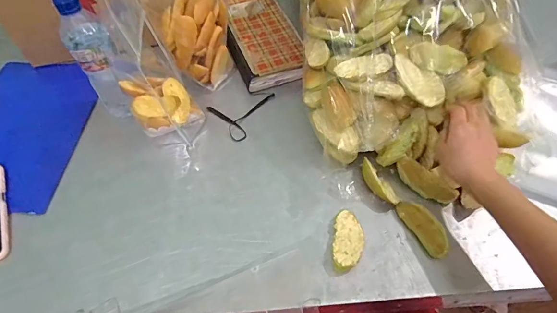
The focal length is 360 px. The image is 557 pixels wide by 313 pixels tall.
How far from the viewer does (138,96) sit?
0.570m

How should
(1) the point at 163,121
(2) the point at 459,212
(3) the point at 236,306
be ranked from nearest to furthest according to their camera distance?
1. (3) the point at 236,306
2. (2) the point at 459,212
3. (1) the point at 163,121

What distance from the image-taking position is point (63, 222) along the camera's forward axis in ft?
1.805

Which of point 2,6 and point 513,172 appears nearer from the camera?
point 513,172

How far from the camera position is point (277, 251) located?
511 mm

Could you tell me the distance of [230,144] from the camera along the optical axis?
62.0 centimetres

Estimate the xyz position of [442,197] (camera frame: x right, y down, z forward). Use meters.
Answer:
(0.240, 0.060, 0.528)

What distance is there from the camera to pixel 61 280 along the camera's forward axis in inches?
19.90

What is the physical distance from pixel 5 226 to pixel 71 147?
16.0 cm

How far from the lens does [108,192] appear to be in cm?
57.1

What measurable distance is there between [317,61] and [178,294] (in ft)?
1.260

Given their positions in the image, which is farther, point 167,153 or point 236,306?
point 167,153

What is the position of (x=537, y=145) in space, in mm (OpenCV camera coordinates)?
(400, -17, 558)

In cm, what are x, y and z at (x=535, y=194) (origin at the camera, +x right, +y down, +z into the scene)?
(38.3, 5.6, 53.8)

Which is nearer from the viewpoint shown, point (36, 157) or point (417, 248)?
point (417, 248)

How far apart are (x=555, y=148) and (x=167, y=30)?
2.095 feet

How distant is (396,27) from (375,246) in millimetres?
338

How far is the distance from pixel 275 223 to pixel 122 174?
0.874 ft

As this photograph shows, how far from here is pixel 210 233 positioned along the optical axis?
536 millimetres

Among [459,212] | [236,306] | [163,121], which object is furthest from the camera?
[163,121]

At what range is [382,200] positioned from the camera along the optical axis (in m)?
0.541

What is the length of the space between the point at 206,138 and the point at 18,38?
422 millimetres

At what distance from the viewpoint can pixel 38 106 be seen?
679mm
